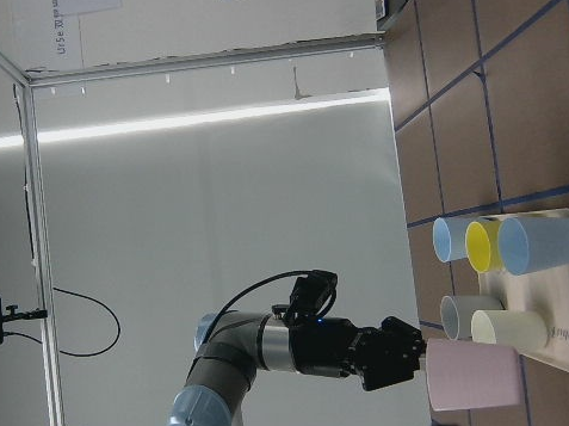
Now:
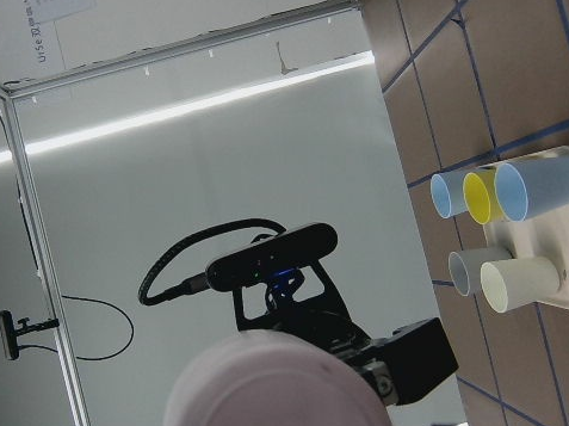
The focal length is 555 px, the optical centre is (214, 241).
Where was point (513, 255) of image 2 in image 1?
[504, 307]
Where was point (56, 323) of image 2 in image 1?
[44, 314]
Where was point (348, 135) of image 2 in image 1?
[353, 167]
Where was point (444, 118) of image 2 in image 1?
[453, 165]
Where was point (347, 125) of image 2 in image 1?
[353, 157]
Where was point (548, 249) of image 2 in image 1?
[539, 305]
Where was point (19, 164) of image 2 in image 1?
[30, 151]
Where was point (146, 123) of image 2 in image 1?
[156, 128]
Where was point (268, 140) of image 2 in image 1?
[274, 161]
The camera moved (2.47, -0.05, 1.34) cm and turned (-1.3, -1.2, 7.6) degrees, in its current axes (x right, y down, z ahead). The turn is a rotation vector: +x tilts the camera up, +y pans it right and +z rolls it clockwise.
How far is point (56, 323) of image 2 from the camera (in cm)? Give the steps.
Match in image 1: (44, 314)
Lens distortion: small
With the camera's turn undone = (44, 314) rotated by (1.3, 1.2, -7.6) degrees = (67, 322)
Parallax in x = 67 - 56 = 11 px
Pixels from centre = 67 - 214 = -147 px
Depth = (focal length * move right - pixels from centre * move ahead) / parallax = (555 * 2.47 - (-147) * 1.34) / 11 = (1370.85 - (-196.98)) / 11 = 1567.83 / 11 = 142.5 cm
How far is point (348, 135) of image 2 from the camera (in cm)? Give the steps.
Match in image 1: (353, 167)
Lens distortion: small
With the camera's turn undone = (353, 167) rotated by (1.3, 1.2, -7.6) degrees = (354, 135)
Parallax in x = 354 - 348 = 6 px, too small to triangulate
Depth by eye ~ 229.4 cm
